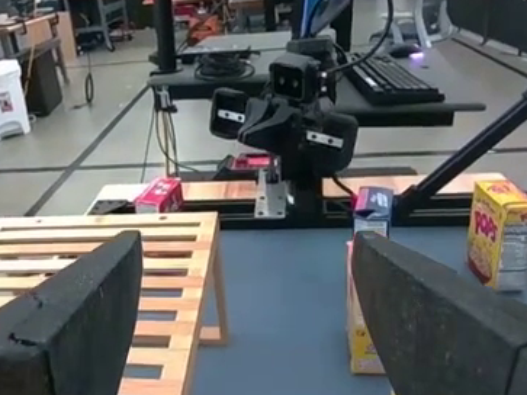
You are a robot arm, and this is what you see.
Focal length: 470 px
Pointing the fingers straight at the yellow box at pixel <365, 359> calls for a shift of 6.0 inches right and 11.6 inches down.
The forward offset of the yellow box at pixel <365, 359> from the gripper's fingertips along the gripper's pointing direction is 11.4 inches.
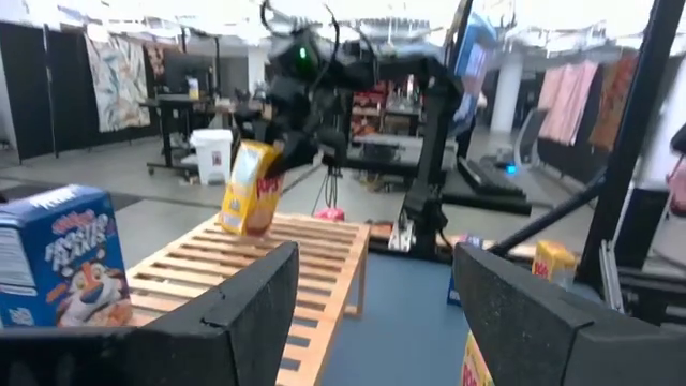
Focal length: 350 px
Pointing the fingers straight at the small blue cardboard cereal box at pixel <62, 278> calls for a shift of 8.5 inches left and 3.4 inches down.
The forward offset of the yellow box at pixel <253, 191> from the gripper's fingertips along the gripper's pointing direction is 13.3 inches.
